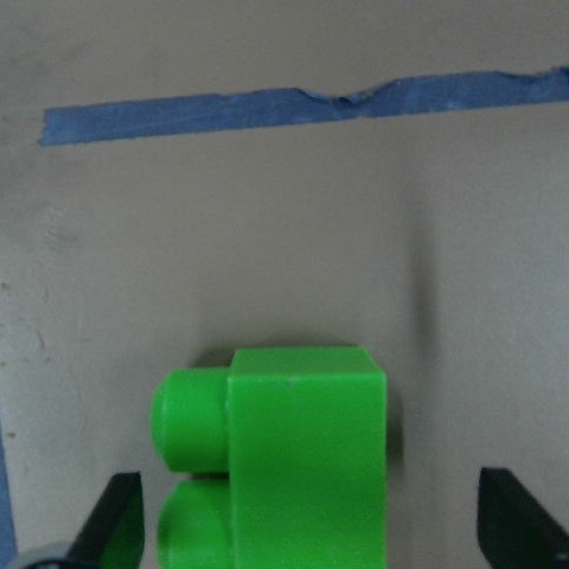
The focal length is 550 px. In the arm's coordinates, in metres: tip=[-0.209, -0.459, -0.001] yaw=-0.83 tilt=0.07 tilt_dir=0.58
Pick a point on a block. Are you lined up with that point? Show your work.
Block: pixel (300, 456)
Where the gripper would land: (307, 482)
Offset right in the image ≈ -0.004 m
Offset up in the image ≈ 0.018 m
Image right, in the arm's axes = (cos(yaw), sin(yaw)) = (cos(-0.83), sin(-0.83)) = (0.675, -0.738)
Image up, in the arm's axes = (-sin(yaw), cos(yaw)) = (0.738, 0.675)
Move = offset right * image right + offset up * image up = -0.004 * (0.675, -0.738) + 0.018 * (0.738, 0.675) = (0.011, 0.015) m
New position = tip + move = (-0.209, -0.459) + (0.011, 0.015) = (-0.198, -0.444) m
Length of the move = sqrt(0.011^2 + 0.015^2) = 0.019 m
Lined up (within 0.02 m)? 0.019 < 0.02, so yes
